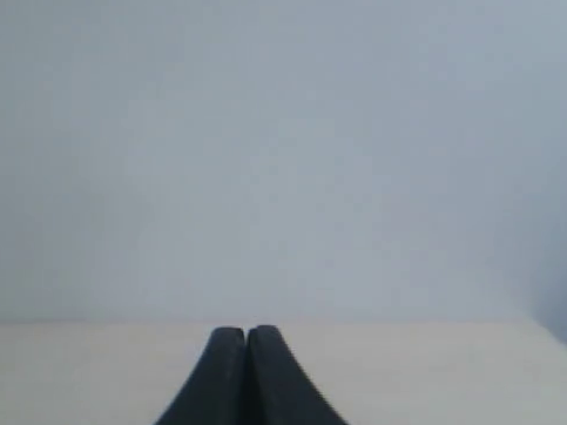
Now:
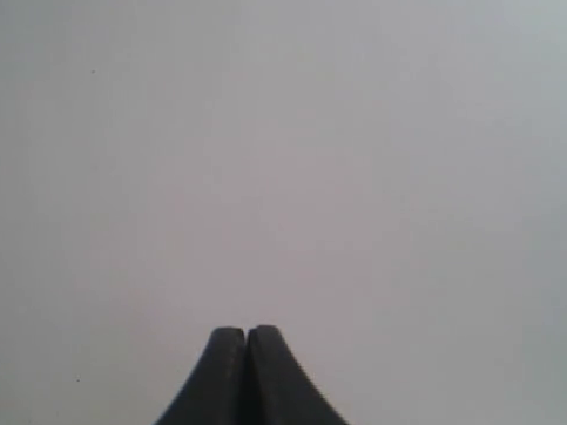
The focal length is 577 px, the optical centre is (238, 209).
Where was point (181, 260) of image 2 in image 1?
[136, 78]
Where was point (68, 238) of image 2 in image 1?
[12, 35]
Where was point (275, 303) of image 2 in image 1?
[230, 138]
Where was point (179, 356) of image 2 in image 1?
[124, 178]
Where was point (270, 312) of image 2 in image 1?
[224, 147]
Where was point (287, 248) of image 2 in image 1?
[250, 82]
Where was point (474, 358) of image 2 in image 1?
[414, 216]
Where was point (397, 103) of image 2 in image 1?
out of view
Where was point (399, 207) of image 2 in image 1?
[374, 54]
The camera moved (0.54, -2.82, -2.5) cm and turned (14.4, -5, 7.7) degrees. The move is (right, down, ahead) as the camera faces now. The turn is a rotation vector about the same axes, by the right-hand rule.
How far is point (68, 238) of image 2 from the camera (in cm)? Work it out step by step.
Match in image 1: (12, 35)
Lens distortion: small
With the camera's turn undone = (12, 35) rotated by (-14.4, 5, -7.7) degrees = (65, 214)
Shift in y = 214 - 238 = -24 px
Pixels from centre = 214 - 209 = 5 px
Depth = (focal length * move down - pixels from centre * move ahead) / shift = (577 * (-2.82) - 5 * (-2.5)) / (-24) = (-1627.14 - (-12.5)) / (-24) = -1614.64 / (-24) = 67.3 cm
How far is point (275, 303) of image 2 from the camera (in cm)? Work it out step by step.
Match in image 1: (230, 138)
Lens distortion: small
With the camera's turn undone = (230, 138) rotated by (-14.4, 5, -7.7) degrees = (281, 282)
Shift in y = 282 - 303 = -21 px
Pixels from centre = 282 - 209 = 73 px
Depth = (focal length * move down - pixels from centre * move ahead) / shift = (577 * (-2.82) - 73 * (-2.5)) / (-21) = (-1627.14 - (-182.5)) / (-21) = -1444.64 / (-21) = 68.8 cm
